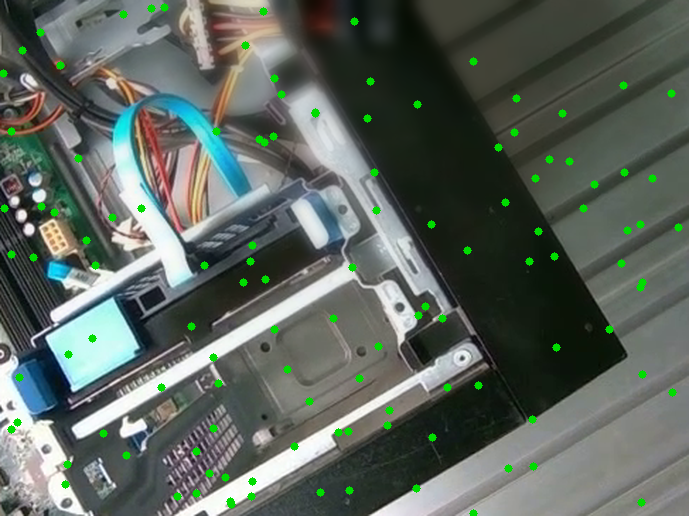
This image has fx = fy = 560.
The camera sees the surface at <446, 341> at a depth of 16.8 cm.
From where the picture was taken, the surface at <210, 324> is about 18.8 cm away.
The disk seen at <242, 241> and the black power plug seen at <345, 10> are 8.0 cm apart.
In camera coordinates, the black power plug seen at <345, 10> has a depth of 15.2 cm.
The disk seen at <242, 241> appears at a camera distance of 18.7 cm.
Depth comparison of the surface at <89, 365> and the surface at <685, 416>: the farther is the surface at <685, 416>.
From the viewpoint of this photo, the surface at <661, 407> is 33.0 cm away.
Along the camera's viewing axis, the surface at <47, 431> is 18.6 cm out.
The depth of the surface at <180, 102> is 21.2 cm.
